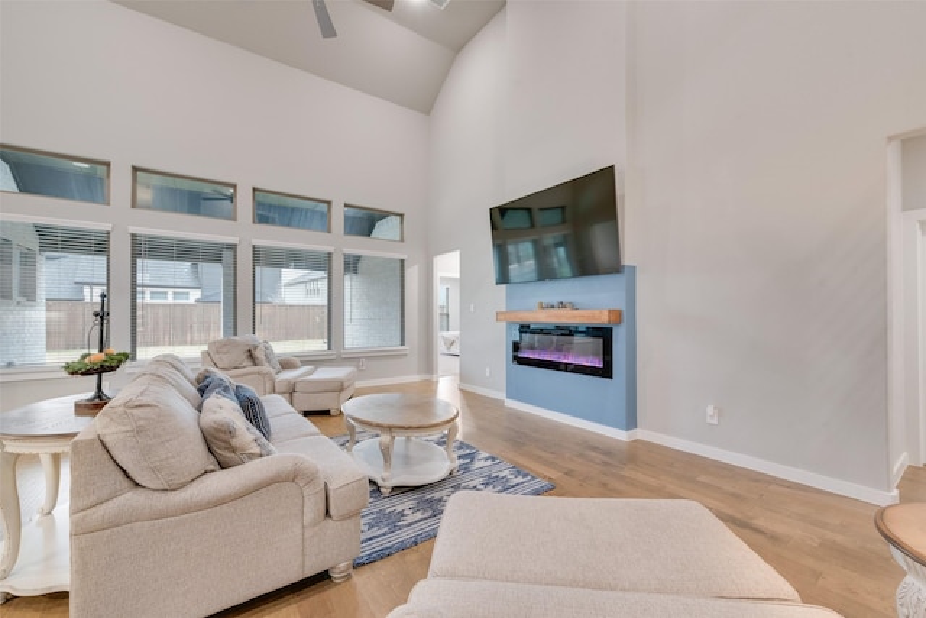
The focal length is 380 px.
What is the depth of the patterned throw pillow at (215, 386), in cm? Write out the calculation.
Opposite edges: (196, 387), (235, 387)
Physical span ≈ 23.7 cm
Span in the image = 235 - 196 = 39 px
Distance from the camera = focal length × physical span / span in the image = 380 × 23.7 / 39 = 230.9 cm
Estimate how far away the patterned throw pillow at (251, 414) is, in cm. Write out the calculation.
Opposite edges: (239, 383), (269, 441)
Physical span ≈ 37.9 cm
Span in the image = √((269 - 239)² + (441 - 383)²) = 65 px
Distance from the camera = focal length × physical span / span in the image = 380 × 37.9 / 65 = 221.6 cm
